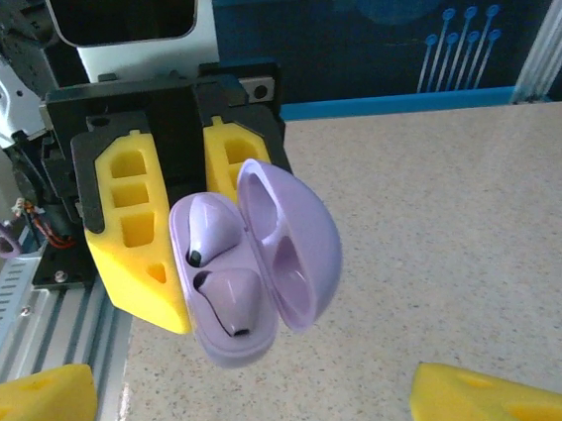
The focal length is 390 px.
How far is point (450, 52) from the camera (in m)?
0.69
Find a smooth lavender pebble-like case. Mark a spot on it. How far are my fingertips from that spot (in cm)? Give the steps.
Where the fingertips would meet: at (252, 383), depth ≈ 9.3 cm
Smooth lavender pebble-like case: at (289, 245), depth ≈ 9.4 cm
Ahead = object depth - fingertip depth = 9.4 - 9.3 = 0.1 cm
Right of the fingertips ≈ 0.9 cm
Down from the fingertips ≈ -3.3 cm
Total distance = √(ahead² + right² + down²) = √(0.1² + 0.9² + (-3.3)²) = 3.4 cm
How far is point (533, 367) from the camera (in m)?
0.35
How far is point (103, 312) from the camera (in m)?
0.42
